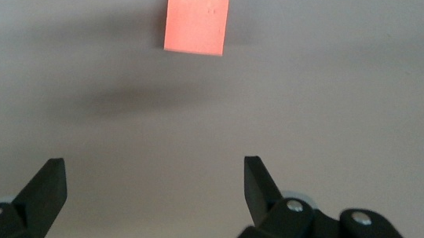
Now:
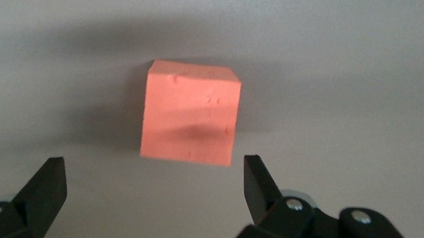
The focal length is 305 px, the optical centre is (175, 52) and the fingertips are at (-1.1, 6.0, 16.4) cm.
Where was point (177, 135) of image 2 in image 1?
[188, 34]
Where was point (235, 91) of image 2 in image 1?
[225, 4]
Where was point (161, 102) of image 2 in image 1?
[177, 12]
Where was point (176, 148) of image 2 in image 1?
[187, 42]
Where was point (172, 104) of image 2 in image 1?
[184, 13]
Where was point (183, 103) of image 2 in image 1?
[192, 13]
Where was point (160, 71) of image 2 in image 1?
out of view
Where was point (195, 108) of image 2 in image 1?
[199, 16]
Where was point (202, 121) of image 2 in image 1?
[204, 24]
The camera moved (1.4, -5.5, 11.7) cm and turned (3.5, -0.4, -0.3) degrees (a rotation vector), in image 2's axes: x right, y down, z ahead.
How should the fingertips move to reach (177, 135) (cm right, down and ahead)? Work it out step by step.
Match in image 1: (188, 34)
Lens distortion: small
Without the rotation = (188, 34) rotated by (-3.5, 0.4, 0.3) degrees = (190, 53)
Shift in y = 53 − 135 = -82 px
Pixels from centre = 53 − 52 = 1 px
Depth = (focal length × move down − pixels from centre × move ahead) ÷ shift = (305 × (-5.5) − 1 × 11.7) ÷ (-82) = (-1677.5 − 11.7) ÷ (-82) = -1689.2 ÷ (-82) = 20.6 cm
Right of the camera = (x − centre x) × depth ÷ focal length = (177 − 175) × 20.6 ÷ 305 = 0.1 cm
Down from the camera = (y − centre y) × depth ÷ focal length = (135 − 52) × 20.6 ÷ 305 = 5.6 cm
From the fingertips = (right, down, depth) − fingertips = (0.1, 5.6, 20.6) − (-1.1, 6.0, 16.4) = (1.2, -0.4, 4.2) cm
Is that point where the fingertips would close? no
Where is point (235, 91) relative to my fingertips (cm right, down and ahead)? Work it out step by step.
Match in image 1: (225, 4)
Lens distortion: small
Without the rotation = (225, 4) rotated by (-3.5, 0.4, 0.3) degrees = (227, 23)
Shift in y = 23 − 91 = -68 px
Pixels from centre = 23 − 52 = -29 px
Depth = (focal length × move down − pixels from centre × move ahead) ÷ shift = (305 × (-5.5) − (-29) × 11.7) ÷ (-68) = (-1677.5 − (-339.3)) ÷ (-68) = -1338.2 ÷ (-68) = 19.7 cm
Right of the camera = (x − centre x) × depth ÷ focal length = (235 − 175) × 19.7 ÷ 305 = 3.9 cm
Down from the camera = (y − centre y) × depth ÷ focal length = (91 − 52) × 19.7 ÷ 305 = 2.5 cm
From the fingertips = (right, down, depth) − fingertips = (3.9, 2.5, 19.7) − (-1.1, 6.0, 16.4) = (5.0, -3.5, 3.3) cm
Is that point where the fingertips would close? no
